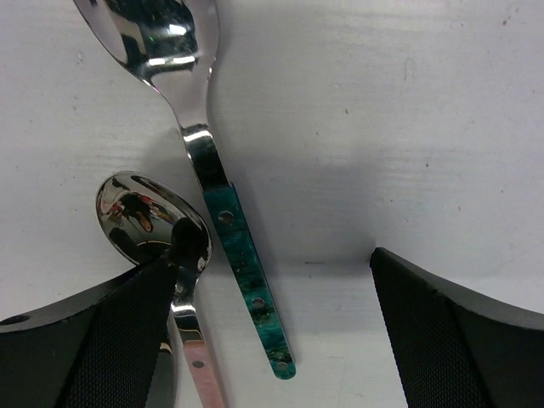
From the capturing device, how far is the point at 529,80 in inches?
4.69

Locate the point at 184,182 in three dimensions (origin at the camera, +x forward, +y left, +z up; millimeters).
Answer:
(137, 39, 11)

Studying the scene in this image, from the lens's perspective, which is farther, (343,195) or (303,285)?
(303,285)

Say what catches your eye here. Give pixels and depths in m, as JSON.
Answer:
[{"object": "teal-handled spoon", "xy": [238, 246], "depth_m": 0.140}, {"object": "pink-handled spoon", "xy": [149, 212], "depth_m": 0.135}]

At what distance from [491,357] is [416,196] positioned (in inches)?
3.25

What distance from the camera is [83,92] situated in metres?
0.12

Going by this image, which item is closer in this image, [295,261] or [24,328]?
[24,328]

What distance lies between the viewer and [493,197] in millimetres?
139

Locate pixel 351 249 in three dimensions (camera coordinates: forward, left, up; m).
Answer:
(0.151, -0.033, -0.018)

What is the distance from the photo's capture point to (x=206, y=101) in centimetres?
12.3

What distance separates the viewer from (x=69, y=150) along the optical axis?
0.433 feet

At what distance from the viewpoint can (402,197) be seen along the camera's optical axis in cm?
14.0

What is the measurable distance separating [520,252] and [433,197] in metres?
0.05

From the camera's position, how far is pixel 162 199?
13.3 centimetres

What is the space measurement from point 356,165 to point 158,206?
81 millimetres

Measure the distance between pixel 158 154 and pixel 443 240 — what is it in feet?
0.42

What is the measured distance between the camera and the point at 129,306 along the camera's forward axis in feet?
0.33

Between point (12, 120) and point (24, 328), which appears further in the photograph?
point (12, 120)
